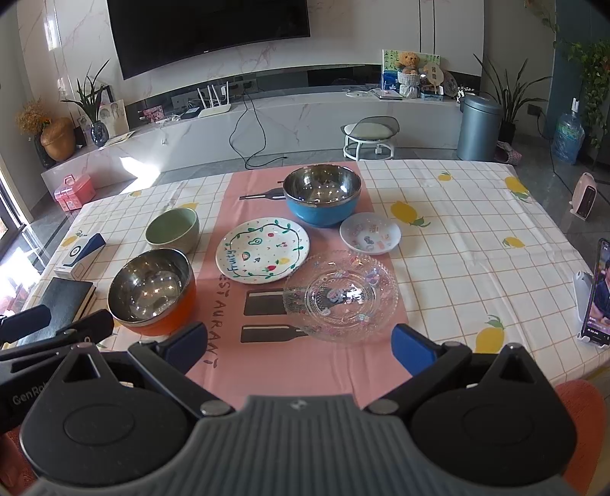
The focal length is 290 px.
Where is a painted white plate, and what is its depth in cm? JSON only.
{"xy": [263, 250], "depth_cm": 44.0}
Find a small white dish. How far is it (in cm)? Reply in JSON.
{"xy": [369, 233], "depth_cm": 44.8}
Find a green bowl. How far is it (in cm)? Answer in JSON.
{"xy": [183, 219], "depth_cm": 47.5}
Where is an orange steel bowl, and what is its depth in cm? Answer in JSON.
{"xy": [153, 292], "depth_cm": 35.6}
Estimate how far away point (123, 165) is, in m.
1.601
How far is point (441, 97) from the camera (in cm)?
140.5
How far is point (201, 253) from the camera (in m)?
0.458
